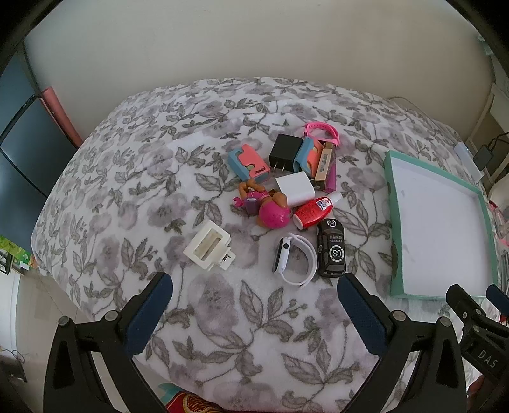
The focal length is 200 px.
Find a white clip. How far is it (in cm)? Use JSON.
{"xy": [207, 250], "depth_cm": 22.3}
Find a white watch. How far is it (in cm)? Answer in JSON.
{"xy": [299, 241], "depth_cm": 21.9}
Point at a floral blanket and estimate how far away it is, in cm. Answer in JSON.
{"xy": [241, 339], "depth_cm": 19.1}
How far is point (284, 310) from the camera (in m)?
0.20
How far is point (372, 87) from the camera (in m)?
0.40
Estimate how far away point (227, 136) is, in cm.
34.8
